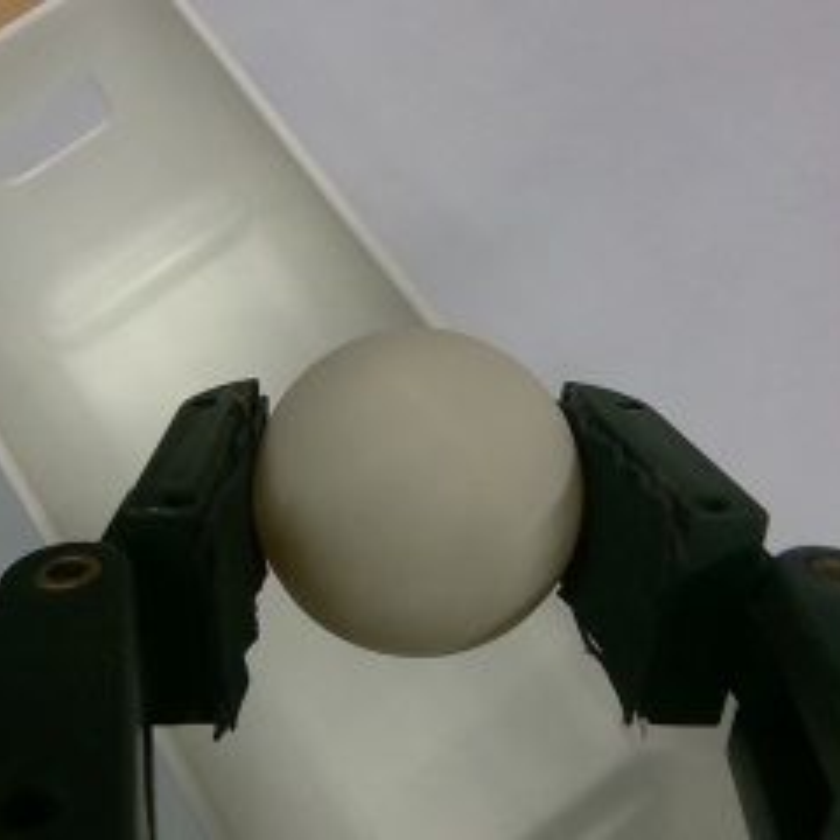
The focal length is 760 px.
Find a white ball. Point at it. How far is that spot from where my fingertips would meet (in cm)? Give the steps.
Where the fingertips would meet: at (404, 470), depth ≈ 11.4 cm
White ball: at (418, 474), depth ≈ 7.8 cm
Ahead = object depth - fingertip depth = 7.8 - 11.4 = -3.6 cm
Right of the fingertips ≈ -0.2 cm
Down from the fingertips ≈ -0.2 cm
Straight-line distance = √(ahead² + right² + down²) = √((-3.6)² + (-0.2)² + (-0.2)²) = 3.6 cm
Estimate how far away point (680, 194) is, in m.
0.263
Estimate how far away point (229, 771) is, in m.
0.185
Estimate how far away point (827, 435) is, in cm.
23.6
